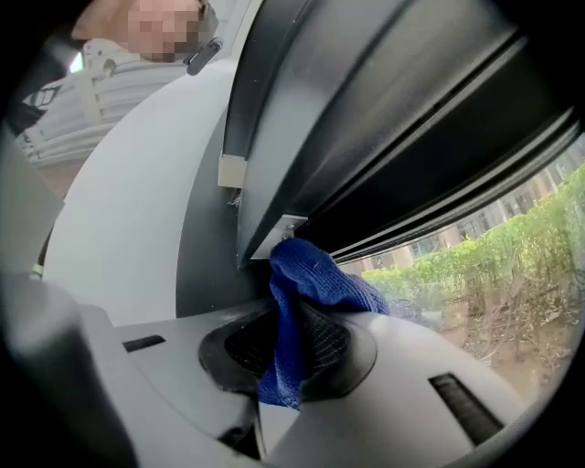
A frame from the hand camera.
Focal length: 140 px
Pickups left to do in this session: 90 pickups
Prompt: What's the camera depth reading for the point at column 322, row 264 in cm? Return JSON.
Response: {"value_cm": 8.5}

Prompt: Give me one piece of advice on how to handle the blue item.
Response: Move it slowly and keep it from snagging on the nearby metal edges.

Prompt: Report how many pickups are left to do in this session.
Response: There are 90 pickups left to do in this session.

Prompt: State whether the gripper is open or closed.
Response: Closed on the blue item

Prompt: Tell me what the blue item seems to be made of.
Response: It seems to be made of soft, knitted or woven fabric.

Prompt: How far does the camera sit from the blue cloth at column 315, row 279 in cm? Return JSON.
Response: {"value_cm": 8.3}

